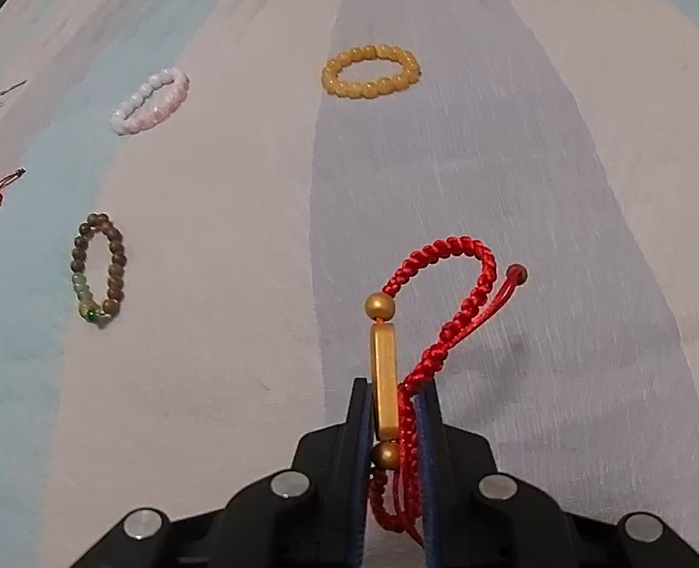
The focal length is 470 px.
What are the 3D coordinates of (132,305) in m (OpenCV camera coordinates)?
(-0.115, 0.011, 0.232)

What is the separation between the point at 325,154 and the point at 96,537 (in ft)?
0.752

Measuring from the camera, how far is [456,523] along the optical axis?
0.068 meters

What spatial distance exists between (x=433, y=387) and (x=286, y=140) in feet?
0.654

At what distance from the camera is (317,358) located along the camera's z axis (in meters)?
0.194

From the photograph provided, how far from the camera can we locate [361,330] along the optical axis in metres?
0.196

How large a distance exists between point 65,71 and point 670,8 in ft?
2.146

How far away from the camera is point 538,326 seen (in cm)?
17.9

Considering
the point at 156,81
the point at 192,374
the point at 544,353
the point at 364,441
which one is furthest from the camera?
the point at 156,81

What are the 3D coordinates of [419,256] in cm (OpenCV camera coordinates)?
(2.0, -0.8, 13.5)

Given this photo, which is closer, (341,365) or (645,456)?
(645,456)

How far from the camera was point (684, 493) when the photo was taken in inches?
5.08

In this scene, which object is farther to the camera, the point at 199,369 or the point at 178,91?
the point at 178,91

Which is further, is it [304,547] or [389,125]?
[389,125]

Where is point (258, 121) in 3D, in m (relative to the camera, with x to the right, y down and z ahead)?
(-0.059, -0.103, 0.287)

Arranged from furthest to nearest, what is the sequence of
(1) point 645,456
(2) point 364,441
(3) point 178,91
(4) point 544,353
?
(3) point 178,91, (4) point 544,353, (1) point 645,456, (2) point 364,441

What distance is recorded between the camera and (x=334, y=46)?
12.68 inches

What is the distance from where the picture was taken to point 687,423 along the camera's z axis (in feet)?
0.464

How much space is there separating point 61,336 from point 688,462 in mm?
309

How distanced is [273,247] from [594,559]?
0.643 ft

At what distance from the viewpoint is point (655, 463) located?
13.9 centimetres

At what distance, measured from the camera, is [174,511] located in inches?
6.80

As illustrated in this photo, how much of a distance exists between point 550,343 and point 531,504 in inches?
4.68
